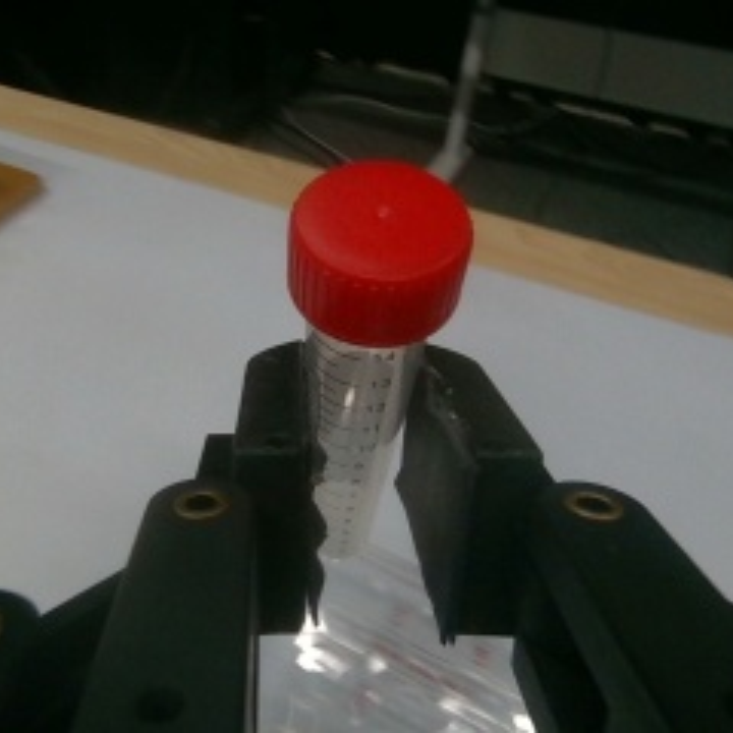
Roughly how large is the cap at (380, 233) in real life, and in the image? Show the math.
Real span ≈ 1.8 cm
Endpoints: (375, 346), (384, 163)
Apparent span = √((384 - 375)² + (346 - 163)²) = 183 px
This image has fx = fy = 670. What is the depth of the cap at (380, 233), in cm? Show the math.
Distance from the camera = focal length · real span / apparent span = 670 · 1.8 / 183 = 6.6 cm
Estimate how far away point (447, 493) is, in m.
0.08
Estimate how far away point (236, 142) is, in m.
1.80
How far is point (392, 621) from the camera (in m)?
0.25
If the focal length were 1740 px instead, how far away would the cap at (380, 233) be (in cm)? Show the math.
Distance from the camera = focal length · real span / apparent span = 1740 · 1.8 / 183 = 17.1 cm
